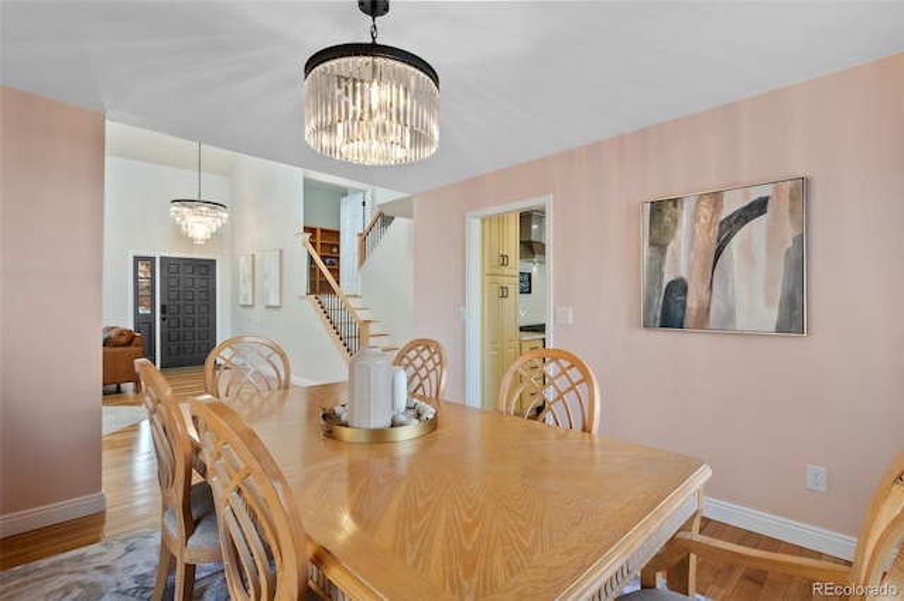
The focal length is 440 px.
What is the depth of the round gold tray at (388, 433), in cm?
142.3
